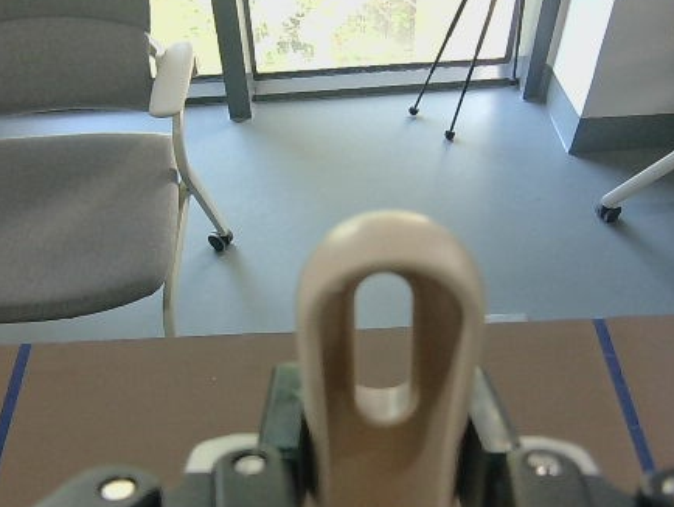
* **the surface at (3, 111) distance to camera:** 1.27 meters
* **the surface at (152, 66) camera depth:** 1.25 meters
* **distance camera to the surface at (497, 215):** 1.71 meters
* **farther from camera (the surface at (570, 30) vs the surface at (42, 229)):** the surface at (570, 30)
* **range to the surface at (590, 59):** 1.69 meters
* **camera depth of the surface at (126, 25):** 1.20 meters
* **estimated 3D distance, the surface at (570, 30) to the surface at (590, 59):** 0.16 meters
